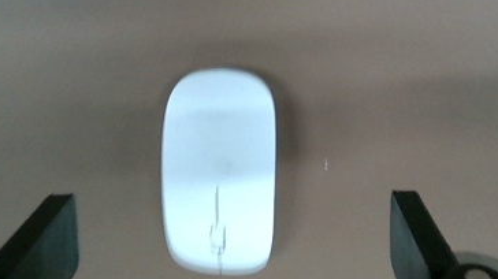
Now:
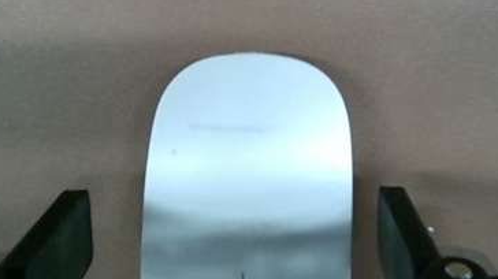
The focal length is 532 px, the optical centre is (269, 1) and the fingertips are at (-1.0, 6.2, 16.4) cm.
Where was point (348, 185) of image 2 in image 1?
[275, 150]
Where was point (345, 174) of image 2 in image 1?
[274, 144]
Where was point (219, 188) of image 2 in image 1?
[204, 149]
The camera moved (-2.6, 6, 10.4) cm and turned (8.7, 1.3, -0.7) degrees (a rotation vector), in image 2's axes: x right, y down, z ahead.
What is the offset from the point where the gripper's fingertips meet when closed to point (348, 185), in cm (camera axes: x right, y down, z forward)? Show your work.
In image 1: (275, 150)
Lens distortion: small
Corrected for the turn = (275, 150) rotated by (-8.7, -1.3, 0.7) degrees = (260, 242)
Parallax in x = 260 - 348 = -88 px
Pixels from centre = 260 - 269 = -9 px
Depth = (focal length × move right - pixels from centre × move ahead) / parallax = (532 × (-2.6) - (-9) × 10.4) / (-88) = (-1383.2 - (-93.6)) / (-88) = -1289.6 / (-88) = 14.7 cm
Right of the camera = (x - centre x) × depth / focal length = (348 - 269) × 14.7 / 532 = 2.2 cm
Down from the camera = (y - centre y) × depth / focal length = (185 - 1) × 14.7 / 532 = 5.1 cm
Offset = (right, down, depth) - fingertips = (2.2, 5.1, 14.7) - (-1.0, 6.2, 16.4) = (3.2, -1.1, -1.7) cm
Would the fingertips close on that exact spot? maybe
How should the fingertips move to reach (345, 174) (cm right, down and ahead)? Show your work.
In image 1: (274, 144)
Lens distortion: small
Corrected for the turn = (274, 144) rotated by (-8.7, -1.3, 0.7) degrees = (259, 235)
Parallax in x = 259 - 345 = -86 px
Pixels from centre = 259 - 269 = -10 px
Depth = (focal length × move right - pixels from centre × move ahead) / parallax = (532 × (-2.6) - (-10) × 10.4) / (-86) = (-1383.2 - (-104)) / (-86) = -1279.2 / (-86) = 14.9 cm
Right of the camera = (x - centre x) × depth / focal length = (345 - 269) × 14.9 / 532 = 2.1 cm
Down from the camera = (y - centre y) × depth / focal length = (174 - 1) × 14.9 / 532 = 4.8 cm
Offset = (right, down, depth) - fingertips = (2.1, 4.8, 14.9) - (-1.0, 6.2, 16.4) = (3.1, -1.4, -1.5) cm
Would the fingertips close on that exact spot? maybe
